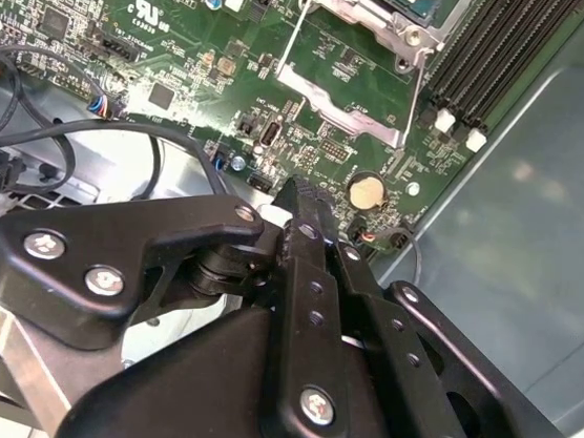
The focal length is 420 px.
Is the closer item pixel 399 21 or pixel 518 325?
pixel 518 325

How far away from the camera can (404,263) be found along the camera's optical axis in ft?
0.82

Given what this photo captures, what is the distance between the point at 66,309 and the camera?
0.06 m

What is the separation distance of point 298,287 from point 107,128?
169 mm

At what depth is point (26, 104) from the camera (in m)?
0.21

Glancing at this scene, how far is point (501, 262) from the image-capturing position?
185 mm

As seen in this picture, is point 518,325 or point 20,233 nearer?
point 20,233

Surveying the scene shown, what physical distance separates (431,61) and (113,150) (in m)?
0.18

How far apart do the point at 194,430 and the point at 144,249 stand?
37 millimetres

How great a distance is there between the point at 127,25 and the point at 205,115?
55 mm

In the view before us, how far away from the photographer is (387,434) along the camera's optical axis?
0.236 feet

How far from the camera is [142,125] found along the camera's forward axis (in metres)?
0.21

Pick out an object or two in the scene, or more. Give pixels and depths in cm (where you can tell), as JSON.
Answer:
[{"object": "thin wire locking lever", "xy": [292, 39]}, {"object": "silver cpu cover", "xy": [392, 24], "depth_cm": 19.8}]

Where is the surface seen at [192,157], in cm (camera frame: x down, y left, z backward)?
(-3.6, 5.8, -24.3)

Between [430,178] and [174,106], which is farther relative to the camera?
[430,178]

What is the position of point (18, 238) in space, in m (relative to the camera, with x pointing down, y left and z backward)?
(0.003, 0.044, -0.065)

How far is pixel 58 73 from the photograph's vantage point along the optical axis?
0.21 meters

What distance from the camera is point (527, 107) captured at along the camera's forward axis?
21.6cm
